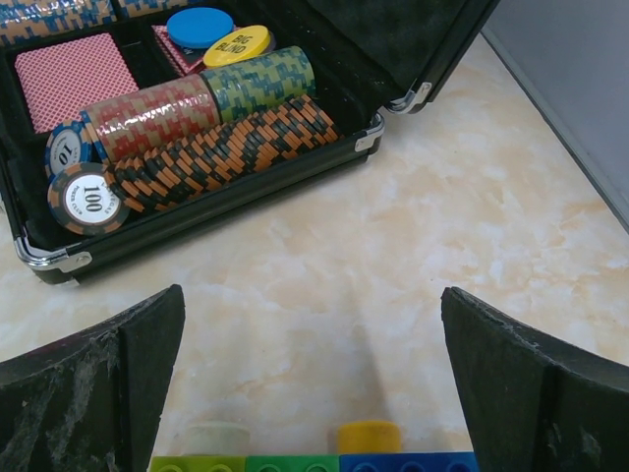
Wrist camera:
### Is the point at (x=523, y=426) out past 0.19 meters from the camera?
no

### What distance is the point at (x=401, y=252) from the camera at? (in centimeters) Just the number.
25.1

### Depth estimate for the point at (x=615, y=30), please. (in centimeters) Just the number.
32.6

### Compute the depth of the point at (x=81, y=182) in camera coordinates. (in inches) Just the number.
9.0

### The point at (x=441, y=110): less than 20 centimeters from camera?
no

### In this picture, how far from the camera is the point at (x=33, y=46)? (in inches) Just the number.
11.9

